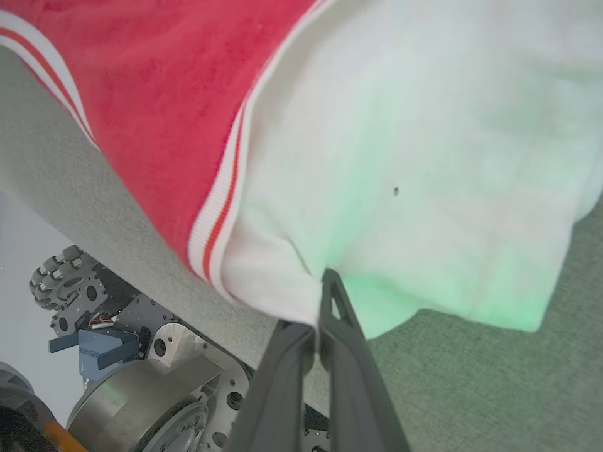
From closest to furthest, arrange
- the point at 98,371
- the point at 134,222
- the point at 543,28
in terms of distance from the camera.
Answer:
the point at 543,28 → the point at 134,222 → the point at 98,371

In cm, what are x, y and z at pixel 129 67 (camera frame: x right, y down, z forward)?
(-7.5, -6.9, 13.3)

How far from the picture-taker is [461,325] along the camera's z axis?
0.111 meters

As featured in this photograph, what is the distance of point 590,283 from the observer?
92 millimetres

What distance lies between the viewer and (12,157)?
0.232 metres

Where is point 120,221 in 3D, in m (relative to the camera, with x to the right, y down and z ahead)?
(-0.108, -0.002, 0.185)

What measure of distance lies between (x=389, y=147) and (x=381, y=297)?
0.176 feet

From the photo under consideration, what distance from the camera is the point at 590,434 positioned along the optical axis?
0.323 feet

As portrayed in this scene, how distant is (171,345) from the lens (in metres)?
0.416

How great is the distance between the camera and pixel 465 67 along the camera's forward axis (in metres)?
0.093

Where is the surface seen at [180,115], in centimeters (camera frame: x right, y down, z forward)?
(-4.9, -4.5, 12.4)

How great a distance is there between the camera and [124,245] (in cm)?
18.8

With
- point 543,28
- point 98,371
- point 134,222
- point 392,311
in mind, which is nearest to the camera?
point 543,28

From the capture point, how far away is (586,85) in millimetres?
82

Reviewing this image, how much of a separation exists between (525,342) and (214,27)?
162 millimetres

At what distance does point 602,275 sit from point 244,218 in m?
0.116

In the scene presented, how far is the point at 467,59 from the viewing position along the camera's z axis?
9.3cm

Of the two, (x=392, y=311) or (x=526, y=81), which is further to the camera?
(x=392, y=311)

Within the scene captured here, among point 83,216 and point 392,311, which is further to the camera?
point 83,216

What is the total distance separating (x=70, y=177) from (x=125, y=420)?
237mm

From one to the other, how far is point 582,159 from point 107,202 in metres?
0.223

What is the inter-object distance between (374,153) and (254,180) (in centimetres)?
4.3
